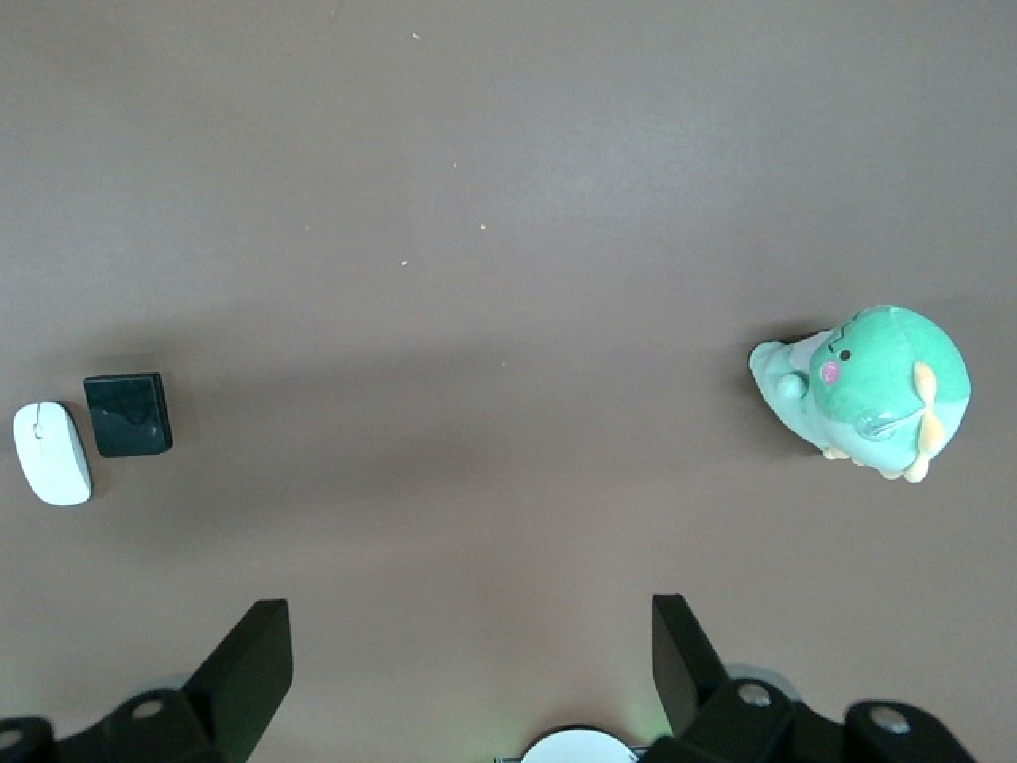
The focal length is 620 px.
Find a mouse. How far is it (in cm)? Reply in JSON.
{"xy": [51, 453], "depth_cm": 61.8}
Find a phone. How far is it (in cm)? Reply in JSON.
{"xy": [127, 414], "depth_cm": 61.4}
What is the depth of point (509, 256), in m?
0.589
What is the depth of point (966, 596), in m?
0.653
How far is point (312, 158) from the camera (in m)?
0.574
